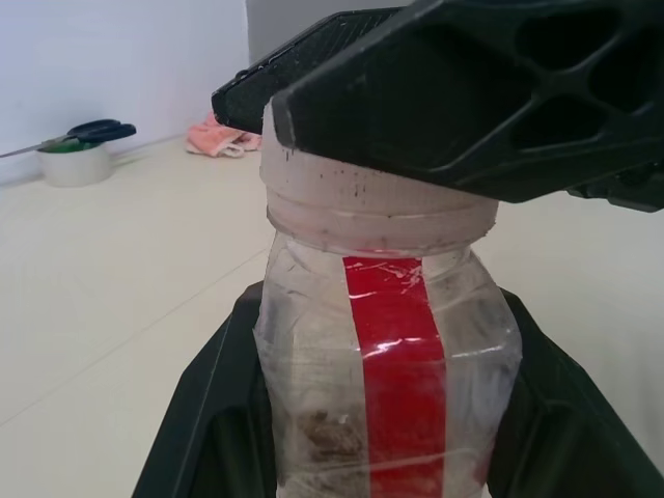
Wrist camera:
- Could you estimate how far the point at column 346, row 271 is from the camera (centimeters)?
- 6.1 cm
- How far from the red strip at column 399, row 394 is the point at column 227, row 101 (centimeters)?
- 5.9 cm
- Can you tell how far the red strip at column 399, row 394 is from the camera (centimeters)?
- 5.7 cm
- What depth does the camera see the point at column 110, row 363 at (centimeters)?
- 26.8 cm
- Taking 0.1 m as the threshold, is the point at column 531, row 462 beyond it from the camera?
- no
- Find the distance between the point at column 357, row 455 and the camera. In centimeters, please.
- 6.1 cm
